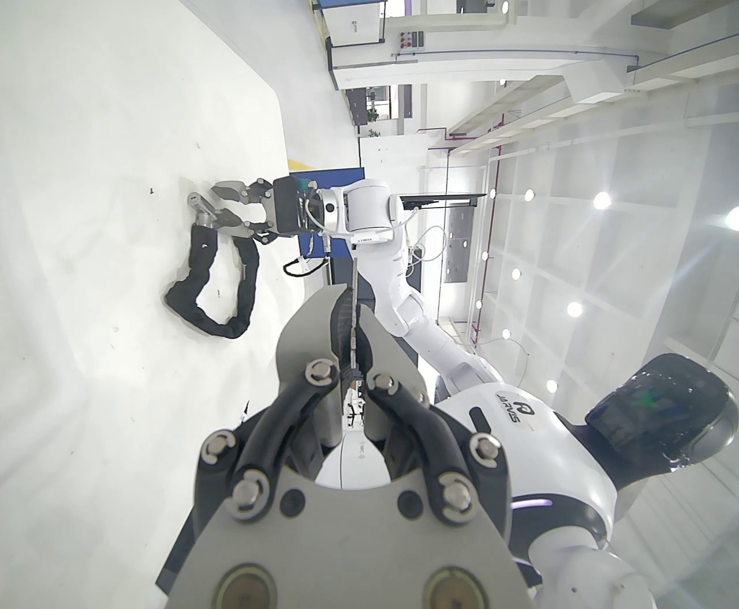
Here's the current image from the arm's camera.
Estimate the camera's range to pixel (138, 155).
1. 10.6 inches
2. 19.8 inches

1

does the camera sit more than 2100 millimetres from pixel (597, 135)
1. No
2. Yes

2

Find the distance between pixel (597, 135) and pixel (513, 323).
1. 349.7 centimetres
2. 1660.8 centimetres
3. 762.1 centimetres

1

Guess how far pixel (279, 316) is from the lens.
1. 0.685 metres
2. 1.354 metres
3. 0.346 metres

1

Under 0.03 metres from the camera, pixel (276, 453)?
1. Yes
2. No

2

